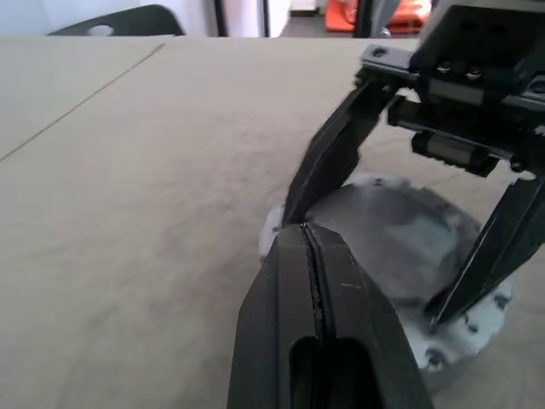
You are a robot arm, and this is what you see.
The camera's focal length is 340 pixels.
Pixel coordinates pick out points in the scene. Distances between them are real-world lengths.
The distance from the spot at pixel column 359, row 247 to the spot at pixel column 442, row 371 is 4.6 centimetres.
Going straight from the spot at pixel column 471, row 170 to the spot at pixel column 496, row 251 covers 5.3 centimetres.
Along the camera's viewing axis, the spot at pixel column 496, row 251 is 9.5 centimetres out.
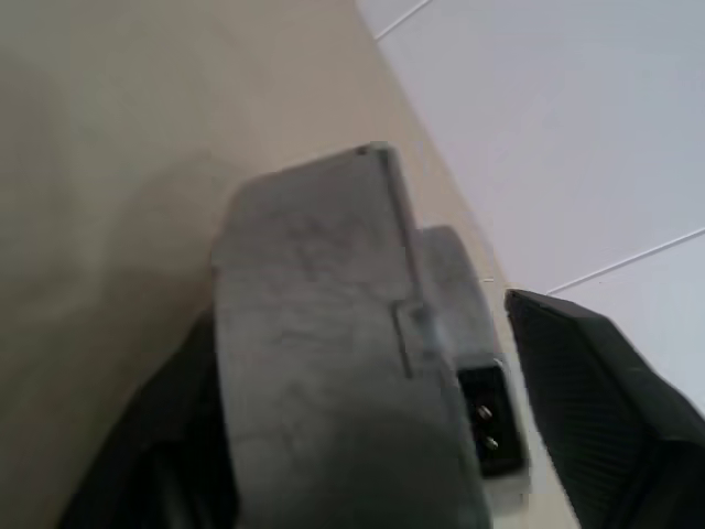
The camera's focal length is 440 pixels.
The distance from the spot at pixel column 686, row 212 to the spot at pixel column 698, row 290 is 11.1 centimetres.
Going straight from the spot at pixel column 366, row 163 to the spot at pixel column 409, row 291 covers 2.5 centimetres.
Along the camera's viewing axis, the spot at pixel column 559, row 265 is 62.3 centimetres out.
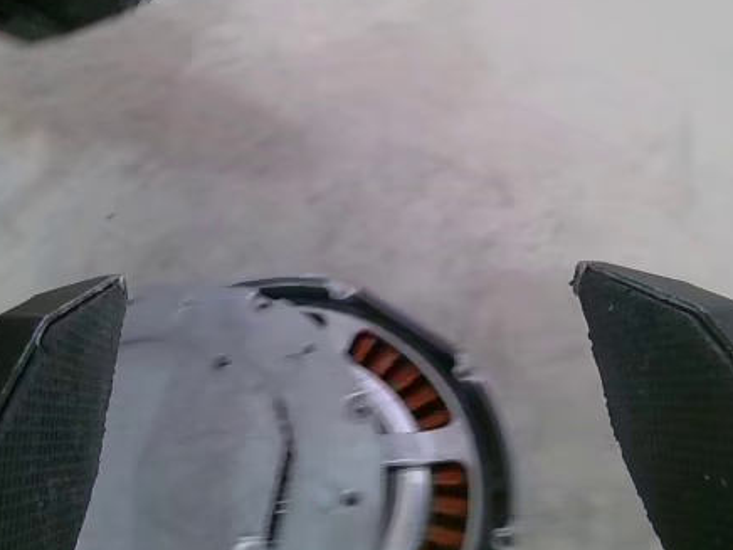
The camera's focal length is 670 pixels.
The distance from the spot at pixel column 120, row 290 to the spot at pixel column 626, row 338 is 7.2 centimetres.
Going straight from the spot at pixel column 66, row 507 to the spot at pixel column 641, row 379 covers 7.1 centimetres.
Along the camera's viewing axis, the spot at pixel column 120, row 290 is 9.9 centimetres out.
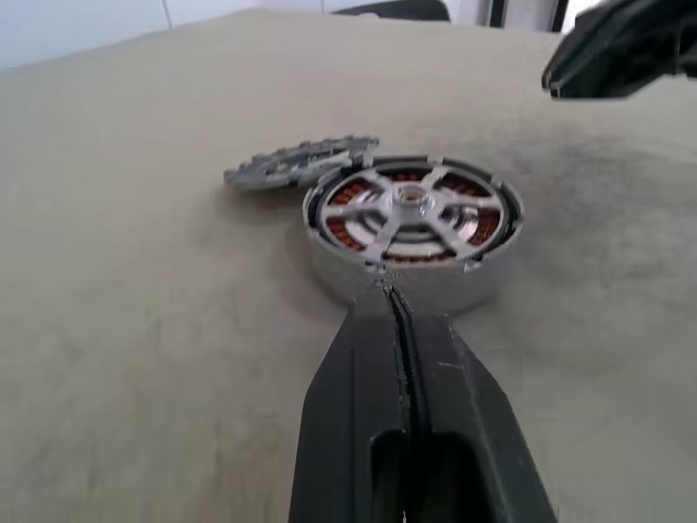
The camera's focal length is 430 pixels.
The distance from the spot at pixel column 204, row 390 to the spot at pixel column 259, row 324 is 3.5 centimetres.
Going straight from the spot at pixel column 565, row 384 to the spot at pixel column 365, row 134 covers 22.7 centimetres.
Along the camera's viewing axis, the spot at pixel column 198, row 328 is 17.2 centimetres out.
